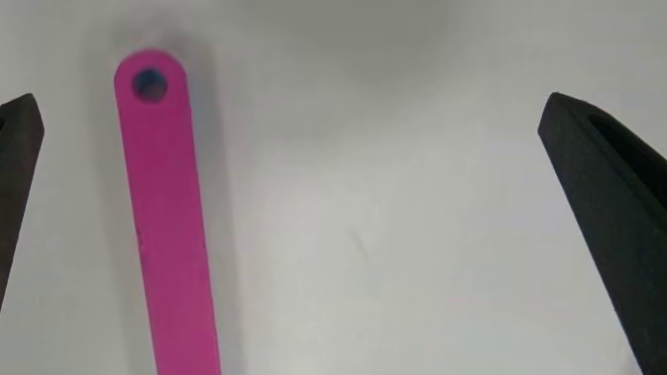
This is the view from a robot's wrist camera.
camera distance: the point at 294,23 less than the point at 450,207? yes
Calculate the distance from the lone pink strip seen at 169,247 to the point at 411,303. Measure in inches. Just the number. 3.2
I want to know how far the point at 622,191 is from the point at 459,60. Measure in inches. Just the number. 3.8
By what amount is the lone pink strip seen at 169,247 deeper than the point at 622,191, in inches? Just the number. 3.3
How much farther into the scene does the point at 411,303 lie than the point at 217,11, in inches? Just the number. 1.7
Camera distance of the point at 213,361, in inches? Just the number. 8.0
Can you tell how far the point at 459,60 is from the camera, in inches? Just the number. 7.6
